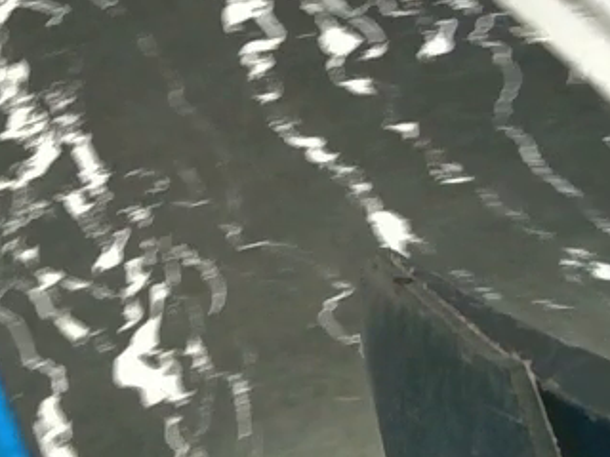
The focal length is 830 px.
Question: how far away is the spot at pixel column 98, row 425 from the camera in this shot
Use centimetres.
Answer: 37.0 centimeters

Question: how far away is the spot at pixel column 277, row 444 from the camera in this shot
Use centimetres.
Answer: 35.1 centimeters

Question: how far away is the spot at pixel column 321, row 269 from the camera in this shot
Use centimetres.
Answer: 37.6 centimeters

